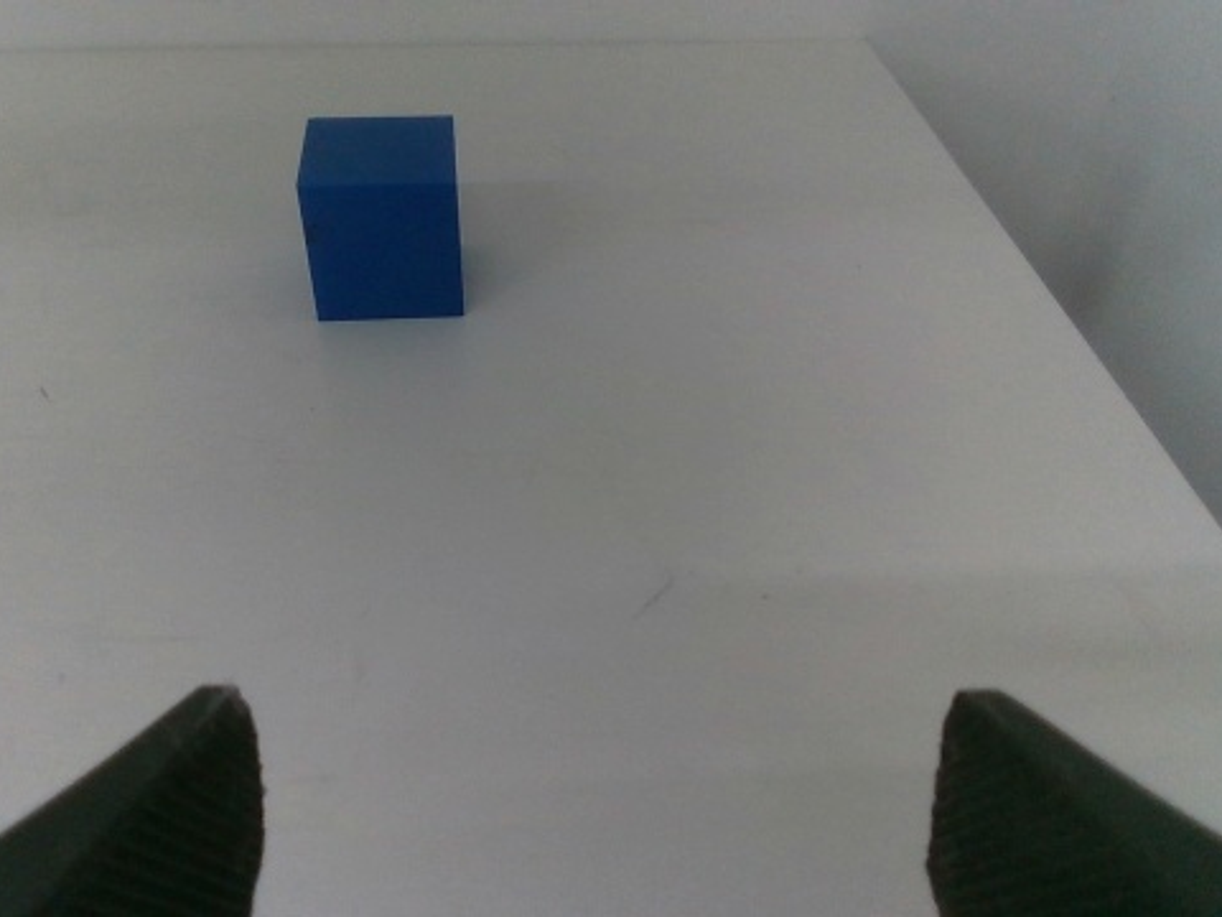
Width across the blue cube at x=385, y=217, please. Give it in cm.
Approximately 5.0 centimetres.

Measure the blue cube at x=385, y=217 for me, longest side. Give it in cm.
Estimated 7.0 centimetres.

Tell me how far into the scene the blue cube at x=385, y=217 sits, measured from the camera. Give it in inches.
14.6 inches.

